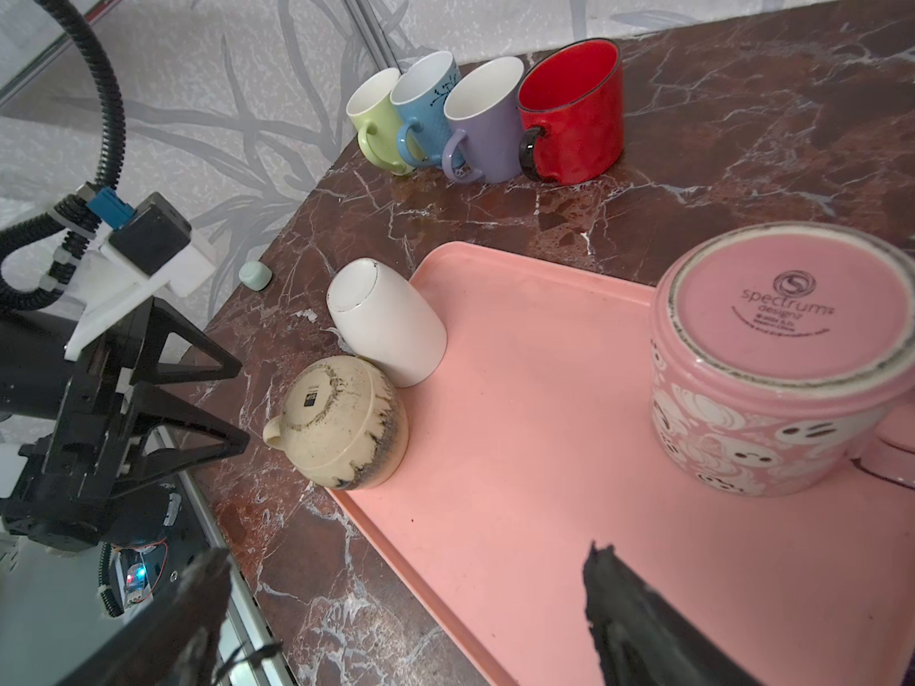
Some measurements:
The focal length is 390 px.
**Question:** Which of the white mug at (392, 330) or the pink ghost-print mug at (807, 377) could be slid left, as the camera sees it, without getting any closer to the other?
**Answer:** the white mug

**Question:** If the white mug at (392, 330) and the pink ghost-print mug at (807, 377) were both pushed rightward across the camera's view, which of the pink ghost-print mug at (807, 377) or the white mug at (392, 330) would be in the lead?
**Answer:** the pink ghost-print mug

